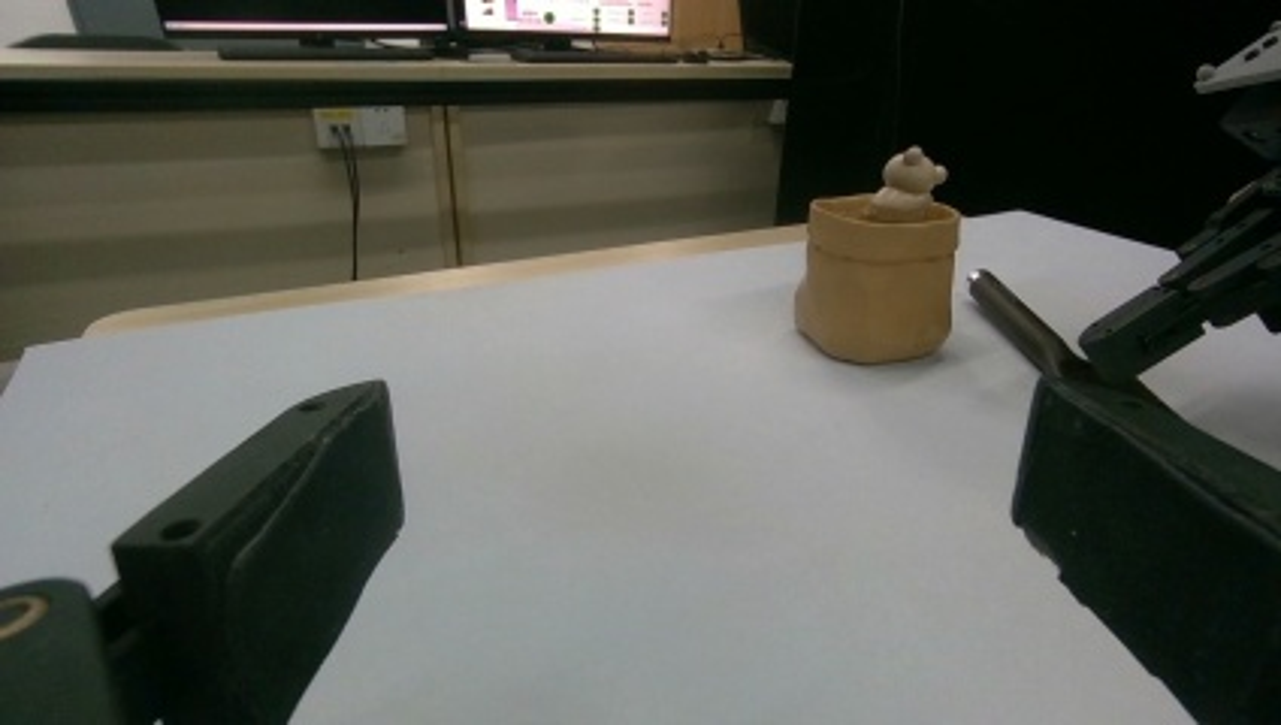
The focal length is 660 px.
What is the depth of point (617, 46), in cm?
178.9
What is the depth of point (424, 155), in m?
1.392
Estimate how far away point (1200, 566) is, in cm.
6.1
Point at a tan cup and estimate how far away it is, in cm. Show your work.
Position in the image: (874, 294)
Endpoints: (807, 273), (951, 285)
Size in pixels = √((951 − 807)² + (285 − 273)²) = 144 px
Actual size ≈ 7.4 cm
Distance from the camera = focal length × actual size ÷ size in pixels = 660 × 7.4 ÷ 144 = 33.9 cm
